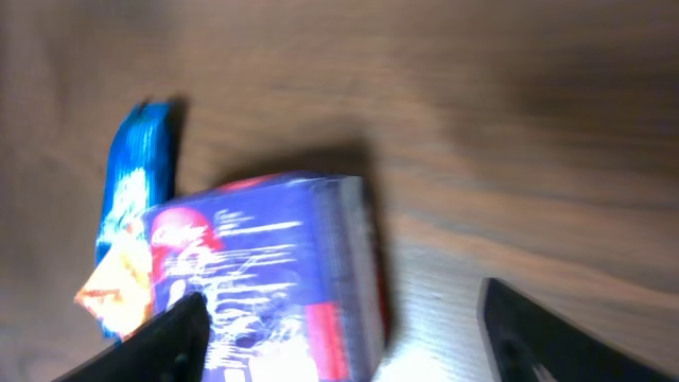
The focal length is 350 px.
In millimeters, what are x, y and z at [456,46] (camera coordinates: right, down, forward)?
(67, -80, 191)

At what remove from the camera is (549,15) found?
0.571ft

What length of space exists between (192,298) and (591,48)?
204 mm

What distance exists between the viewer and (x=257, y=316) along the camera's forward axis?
173 mm

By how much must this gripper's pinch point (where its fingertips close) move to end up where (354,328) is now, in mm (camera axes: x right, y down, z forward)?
(9, 34, 76)

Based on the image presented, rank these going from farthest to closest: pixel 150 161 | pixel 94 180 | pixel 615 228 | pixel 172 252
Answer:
pixel 94 180 > pixel 150 161 > pixel 172 252 > pixel 615 228

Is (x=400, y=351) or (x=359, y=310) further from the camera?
(x=400, y=351)

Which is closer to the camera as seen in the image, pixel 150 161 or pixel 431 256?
pixel 431 256

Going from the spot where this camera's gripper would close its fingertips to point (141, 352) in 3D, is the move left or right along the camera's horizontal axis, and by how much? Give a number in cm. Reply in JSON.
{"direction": "left", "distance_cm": 3.6}

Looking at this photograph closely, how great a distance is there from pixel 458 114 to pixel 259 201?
118mm

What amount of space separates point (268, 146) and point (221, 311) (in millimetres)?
111

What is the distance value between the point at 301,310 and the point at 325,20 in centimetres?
17.8

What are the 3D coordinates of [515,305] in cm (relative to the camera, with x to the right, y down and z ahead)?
(4.1, 2.6, 7.8)

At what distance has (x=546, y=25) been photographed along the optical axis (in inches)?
6.86

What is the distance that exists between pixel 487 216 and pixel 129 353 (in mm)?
172

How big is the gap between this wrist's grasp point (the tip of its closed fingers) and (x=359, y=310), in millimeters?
85

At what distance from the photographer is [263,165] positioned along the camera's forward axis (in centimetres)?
24.1

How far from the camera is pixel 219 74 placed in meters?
0.26

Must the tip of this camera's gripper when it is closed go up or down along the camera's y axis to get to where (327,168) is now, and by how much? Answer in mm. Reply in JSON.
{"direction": "up", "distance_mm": 49}

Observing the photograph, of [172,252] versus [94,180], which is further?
[94,180]

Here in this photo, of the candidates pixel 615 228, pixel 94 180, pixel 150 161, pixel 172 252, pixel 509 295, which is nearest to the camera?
pixel 509 295

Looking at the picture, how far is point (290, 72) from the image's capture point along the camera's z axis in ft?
0.77

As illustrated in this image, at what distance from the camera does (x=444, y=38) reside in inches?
7.64

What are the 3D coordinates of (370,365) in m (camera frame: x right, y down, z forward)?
(0.018, 0.090, 0.175)

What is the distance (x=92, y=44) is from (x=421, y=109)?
0.31 metres

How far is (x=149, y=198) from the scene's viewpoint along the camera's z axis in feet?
0.85

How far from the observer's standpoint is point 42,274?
1.133 ft
